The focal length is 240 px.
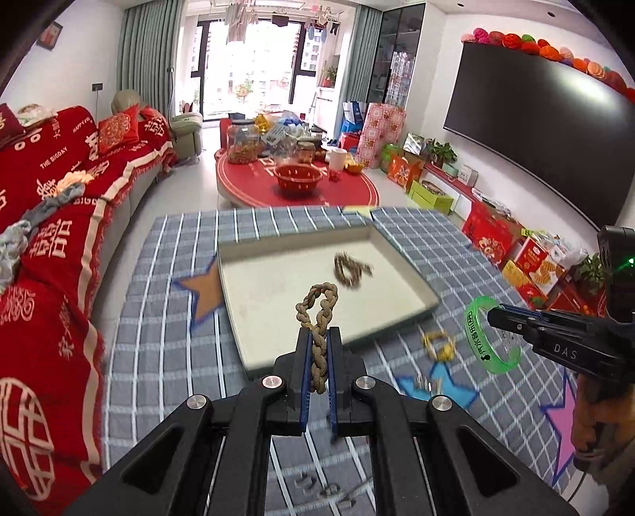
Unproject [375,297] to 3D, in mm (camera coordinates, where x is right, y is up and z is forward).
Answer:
(83, -39, 365)

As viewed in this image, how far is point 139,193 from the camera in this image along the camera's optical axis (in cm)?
123.3

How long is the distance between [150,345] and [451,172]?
251.9 centimetres

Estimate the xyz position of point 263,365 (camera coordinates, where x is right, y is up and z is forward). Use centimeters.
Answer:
(-5.8, -9.6, 23.4)

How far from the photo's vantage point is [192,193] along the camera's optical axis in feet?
5.439

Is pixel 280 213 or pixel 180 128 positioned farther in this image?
pixel 180 128

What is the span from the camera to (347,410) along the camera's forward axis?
0.227 ft

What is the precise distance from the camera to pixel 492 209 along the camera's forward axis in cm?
145.3

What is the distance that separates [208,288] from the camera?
1.099ft

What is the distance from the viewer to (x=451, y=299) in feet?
1.269

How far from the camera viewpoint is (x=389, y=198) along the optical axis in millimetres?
2013

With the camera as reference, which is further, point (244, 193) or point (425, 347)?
point (244, 193)

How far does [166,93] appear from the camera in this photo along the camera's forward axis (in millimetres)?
1958

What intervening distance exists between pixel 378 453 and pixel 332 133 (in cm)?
379.2

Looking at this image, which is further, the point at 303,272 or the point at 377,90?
the point at 377,90

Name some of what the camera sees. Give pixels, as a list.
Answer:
- braided tan rope bracelet [318,314]

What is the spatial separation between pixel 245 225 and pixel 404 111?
8.293 ft

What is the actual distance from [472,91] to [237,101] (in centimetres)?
386.6
